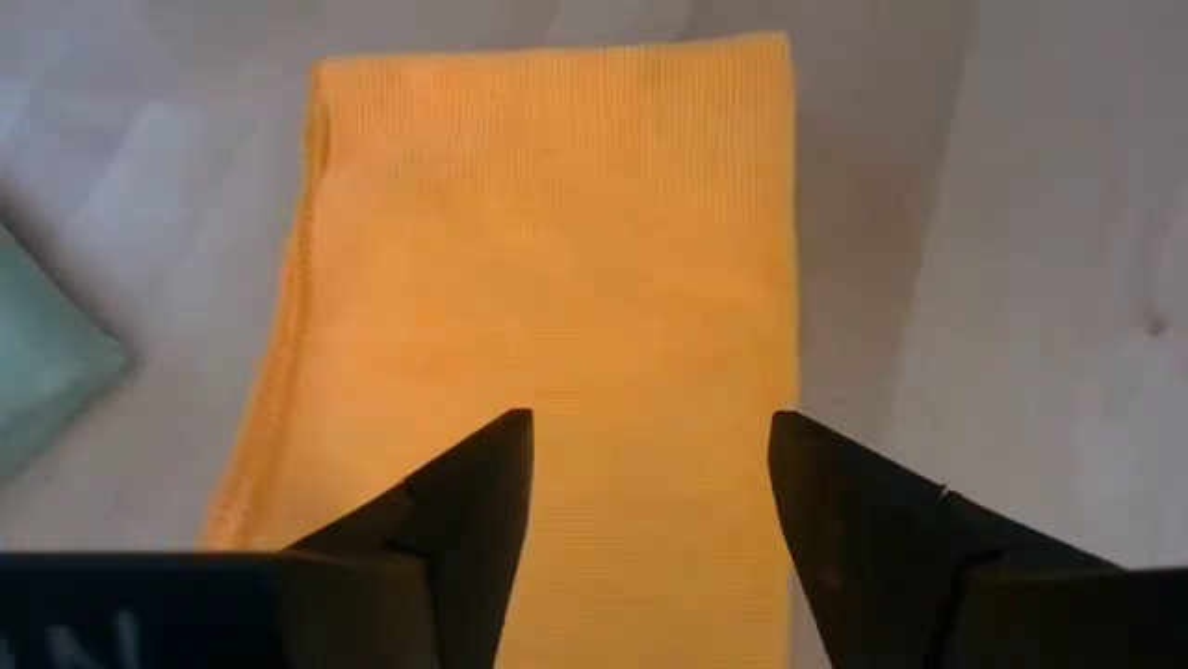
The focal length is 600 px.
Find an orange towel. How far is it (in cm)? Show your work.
Pixel: (539, 266)
Endpoints: (270, 351), (793, 351)
Span in the image = 793 − 270 = 523 px
True span ≈ 15.3 cm
Depth = focal length × true span ÷ span in the image = 600 × 15.3 ÷ 523 = 17.6 cm
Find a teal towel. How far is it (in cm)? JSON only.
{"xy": [64, 361], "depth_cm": 18.0}
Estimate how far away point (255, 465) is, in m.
0.169
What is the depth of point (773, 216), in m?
0.173
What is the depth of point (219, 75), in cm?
23.1
